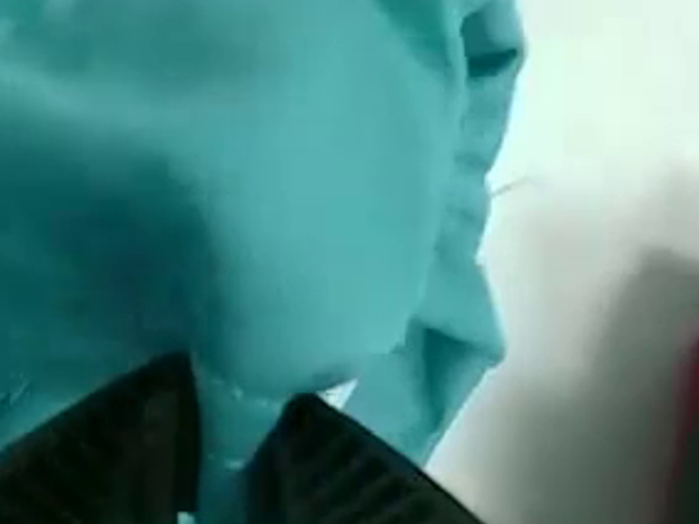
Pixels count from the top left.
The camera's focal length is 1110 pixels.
- What's the z-distance of the spot at (596, 58) from the camera? (Unit: centimeters)
- About 19.7 cm from the camera.
- What's the z-distance of the spot at (1, 384) from the camera? (Unit: centimeters)
- About 16.0 cm from the camera.
- What's the z-distance of the spot at (255, 433) from the camera? (Unit: centimeters)
- About 13.4 cm from the camera.
- What's the z-distance of the spot at (682, 77) from the camera? (Unit: centimeters)
- About 20.0 cm from the camera.
